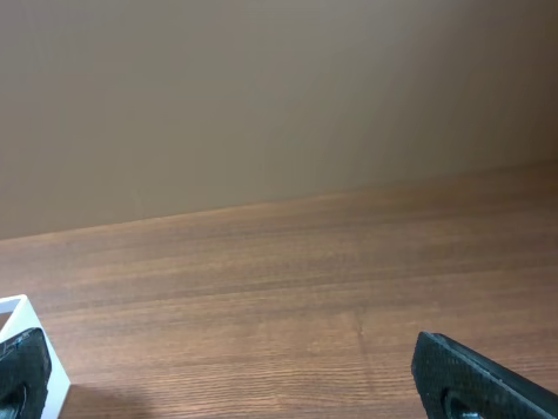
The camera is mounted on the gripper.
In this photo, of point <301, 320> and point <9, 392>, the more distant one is point <301, 320>.
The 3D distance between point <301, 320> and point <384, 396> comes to 0.10 m.
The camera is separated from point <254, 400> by 0.30 m.
